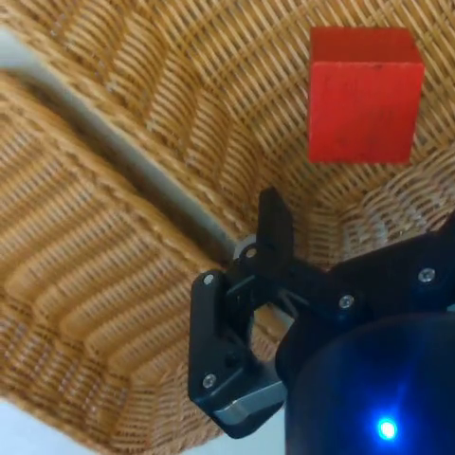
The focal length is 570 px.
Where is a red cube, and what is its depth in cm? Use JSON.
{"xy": [365, 70], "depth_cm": 25.5}
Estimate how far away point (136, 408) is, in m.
0.474
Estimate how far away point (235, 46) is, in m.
0.306
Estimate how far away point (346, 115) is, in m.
0.269
